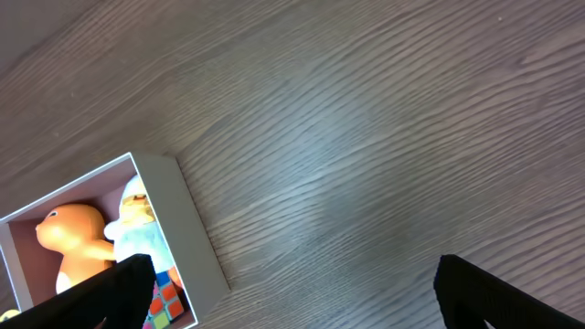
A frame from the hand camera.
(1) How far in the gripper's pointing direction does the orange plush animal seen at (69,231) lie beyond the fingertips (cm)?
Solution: 22 cm
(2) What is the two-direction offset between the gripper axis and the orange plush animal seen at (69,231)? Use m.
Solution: left 0.27 m, down 0.15 m
